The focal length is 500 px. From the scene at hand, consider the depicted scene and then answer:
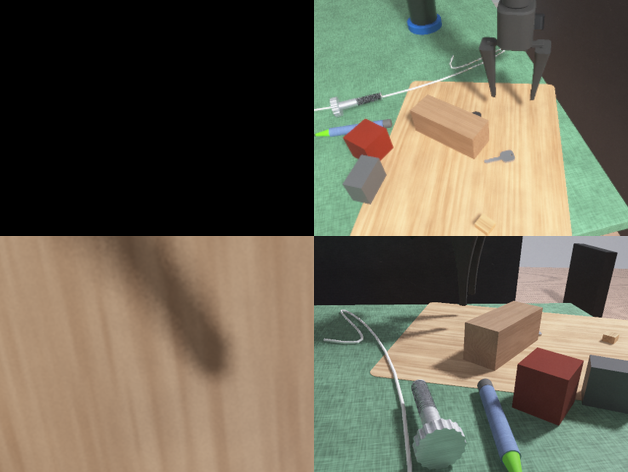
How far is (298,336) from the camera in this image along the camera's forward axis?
0.13 m

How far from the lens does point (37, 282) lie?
0.13m

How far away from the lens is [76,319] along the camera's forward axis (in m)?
0.13

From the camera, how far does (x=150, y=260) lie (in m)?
0.13

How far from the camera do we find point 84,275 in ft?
0.43

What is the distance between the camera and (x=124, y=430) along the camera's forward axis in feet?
0.47

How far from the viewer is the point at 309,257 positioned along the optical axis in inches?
4.91

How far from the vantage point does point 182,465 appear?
0.15 meters

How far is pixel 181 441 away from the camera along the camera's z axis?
0.14m
